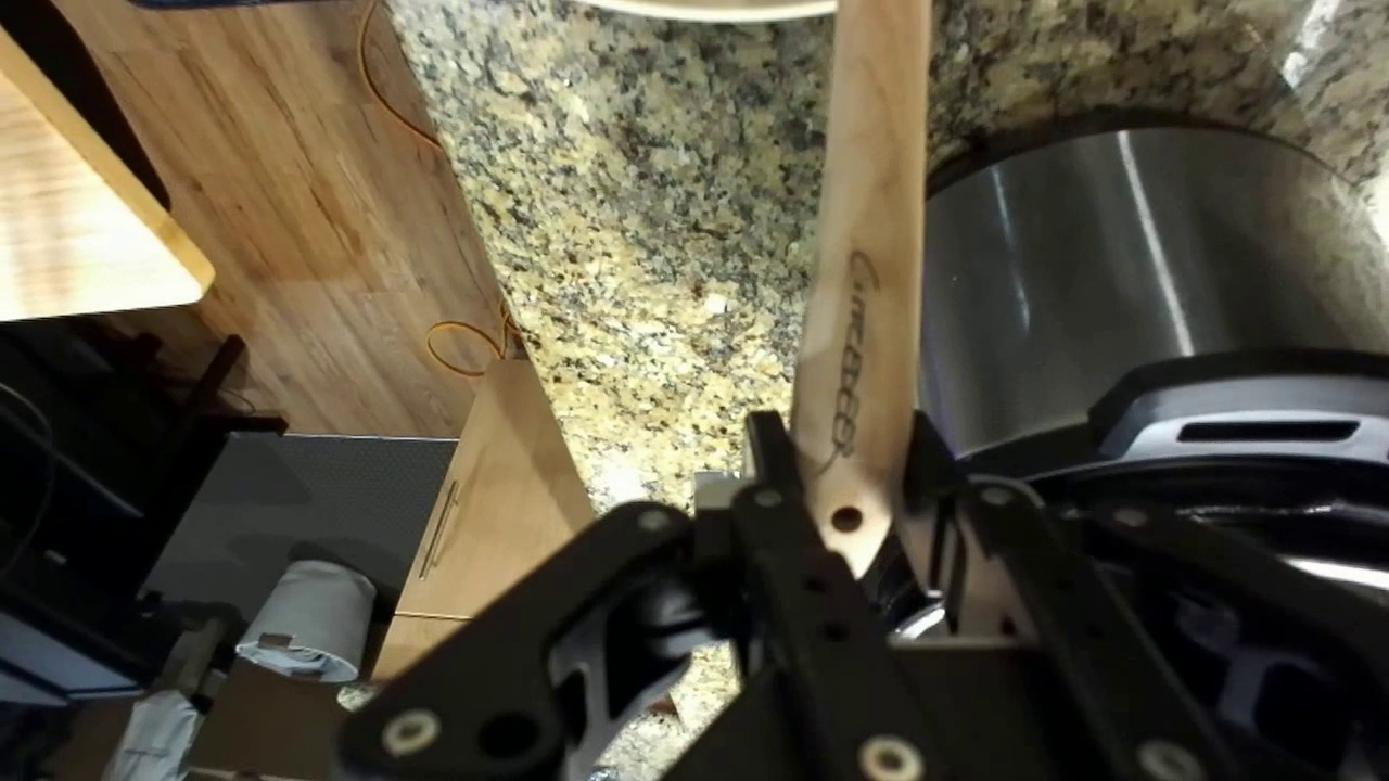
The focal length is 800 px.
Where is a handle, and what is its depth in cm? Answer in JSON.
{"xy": [861, 340], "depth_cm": 14.4}
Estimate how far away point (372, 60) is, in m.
1.359
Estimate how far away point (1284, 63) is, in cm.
32.3
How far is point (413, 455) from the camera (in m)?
2.371
